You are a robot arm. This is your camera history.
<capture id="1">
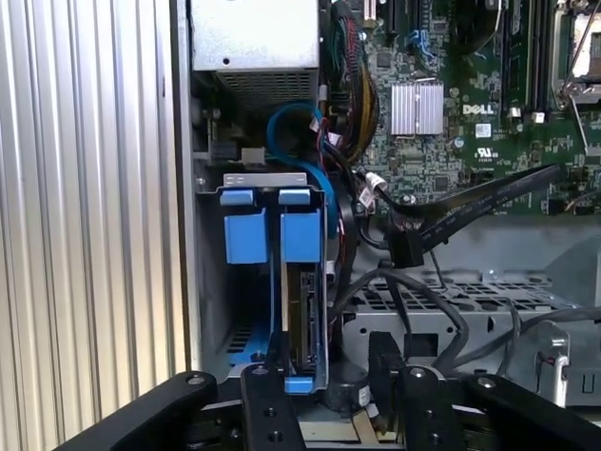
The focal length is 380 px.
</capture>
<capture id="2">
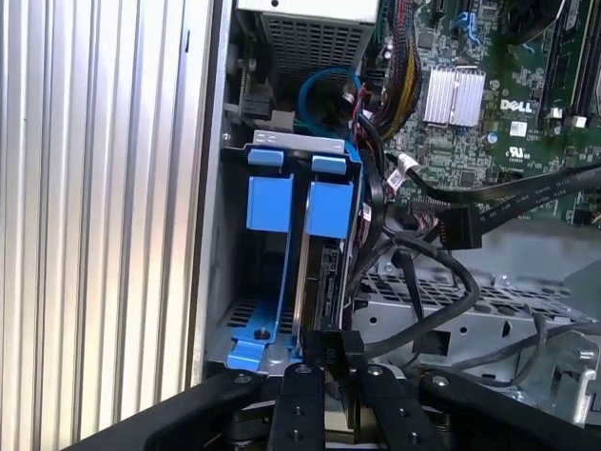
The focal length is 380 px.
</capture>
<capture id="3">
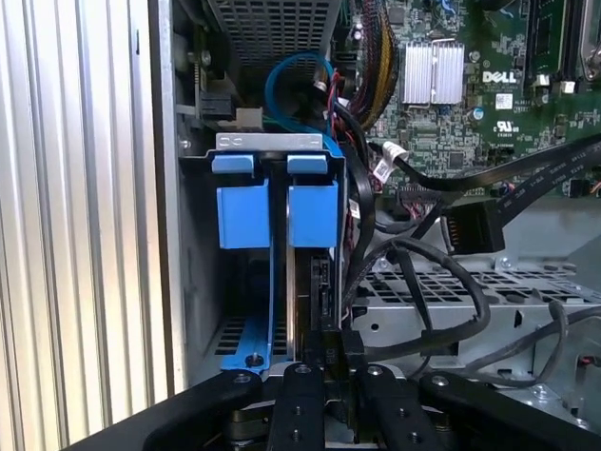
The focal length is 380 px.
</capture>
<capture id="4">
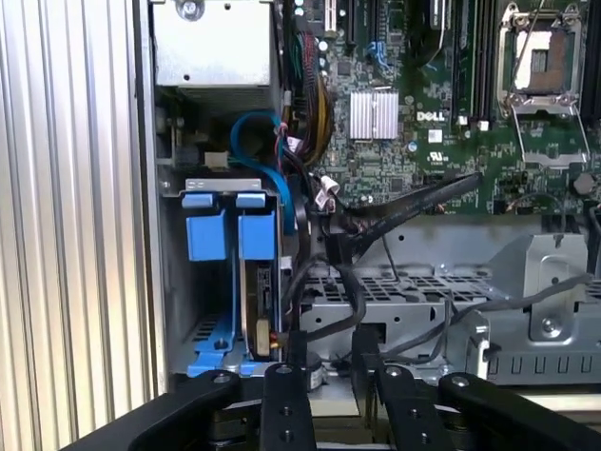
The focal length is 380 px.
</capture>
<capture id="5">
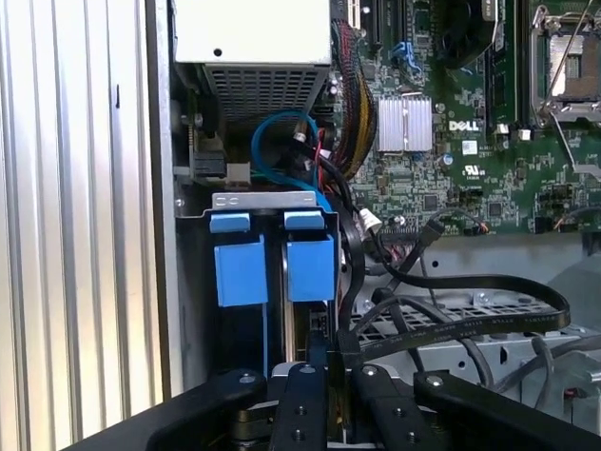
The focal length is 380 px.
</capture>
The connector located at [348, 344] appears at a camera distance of 5 inches.
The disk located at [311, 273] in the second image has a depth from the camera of 8 inches.
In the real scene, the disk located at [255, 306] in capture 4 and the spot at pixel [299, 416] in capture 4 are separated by 6 inches, point to point.
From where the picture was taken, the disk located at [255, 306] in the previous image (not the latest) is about 9 inches away.
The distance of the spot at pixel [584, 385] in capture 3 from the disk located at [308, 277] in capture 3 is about 6 inches.
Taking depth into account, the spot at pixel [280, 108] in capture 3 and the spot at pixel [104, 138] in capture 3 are 6 inches apart.
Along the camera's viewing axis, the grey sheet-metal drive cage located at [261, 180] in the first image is 8 inches out.
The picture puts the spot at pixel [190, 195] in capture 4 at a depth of 9 inches.
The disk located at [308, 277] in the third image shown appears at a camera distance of 7 inches.
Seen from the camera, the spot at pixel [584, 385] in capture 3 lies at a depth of 8 inches.
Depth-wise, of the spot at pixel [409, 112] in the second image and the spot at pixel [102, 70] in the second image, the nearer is the spot at pixel [409, 112] in the second image.
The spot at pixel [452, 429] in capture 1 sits 3 inches from the camera.
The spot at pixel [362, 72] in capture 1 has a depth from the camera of 10 inches.
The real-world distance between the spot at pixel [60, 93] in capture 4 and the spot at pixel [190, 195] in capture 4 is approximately 10 inches.
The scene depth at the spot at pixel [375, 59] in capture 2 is 12 inches.
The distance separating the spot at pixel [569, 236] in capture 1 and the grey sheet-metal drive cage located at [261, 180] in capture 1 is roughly 12 inches.
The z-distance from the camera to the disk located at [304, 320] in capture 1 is 8 inches.
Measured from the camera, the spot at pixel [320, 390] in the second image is 4 inches away.
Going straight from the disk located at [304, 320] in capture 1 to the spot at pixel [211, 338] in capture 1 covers 3 inches.
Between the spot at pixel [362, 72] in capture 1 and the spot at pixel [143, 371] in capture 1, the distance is 13 inches.
